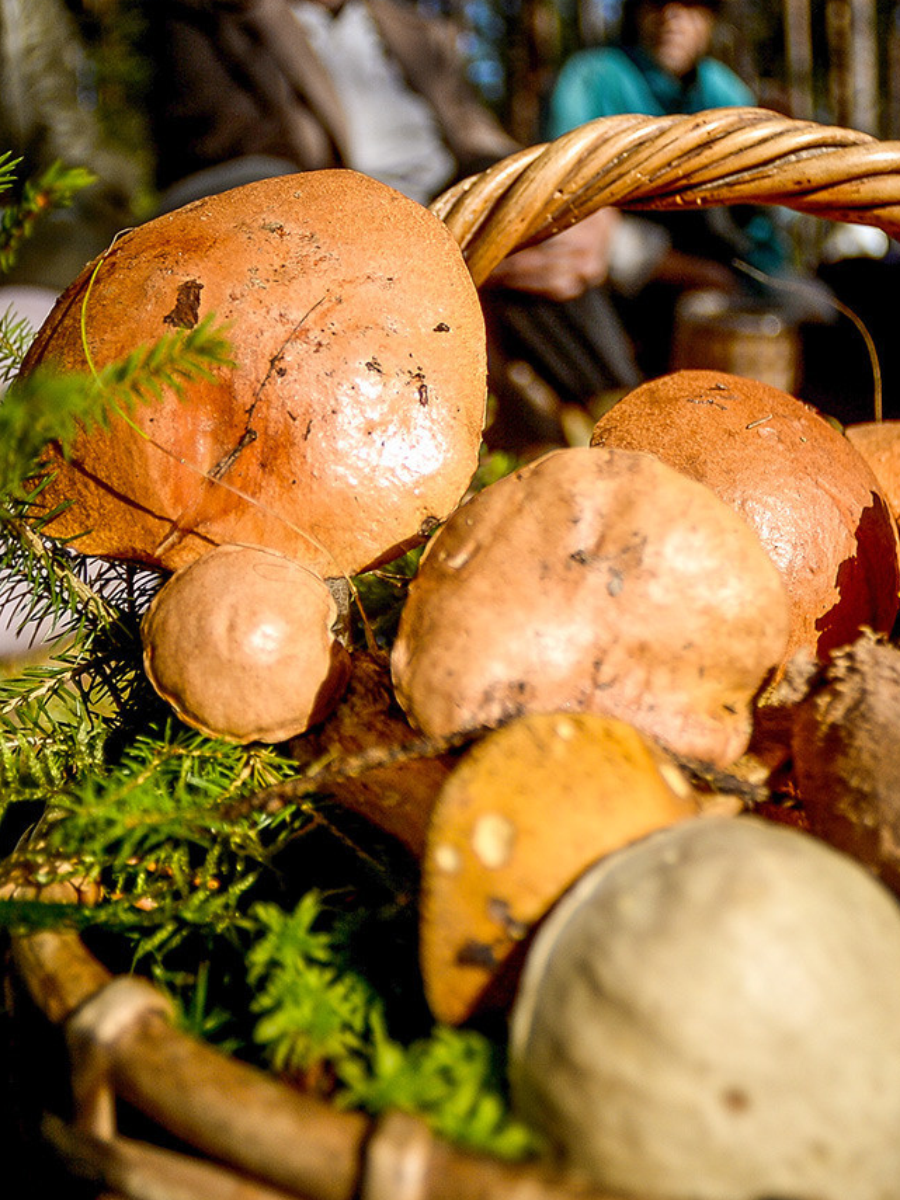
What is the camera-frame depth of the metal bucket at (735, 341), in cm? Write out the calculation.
Opposite edges: (673, 325), (801, 350)
Real size across the view ~ 23.1 cm
Size in the image = sqrt((801 - 673)**2 + (350 - 325)**2) = 130 px
Focal length ~ 1230 px
Distance from the camera = focal length * real size / size in the image = 1230 * 23.1 / 130 = 218.6 cm
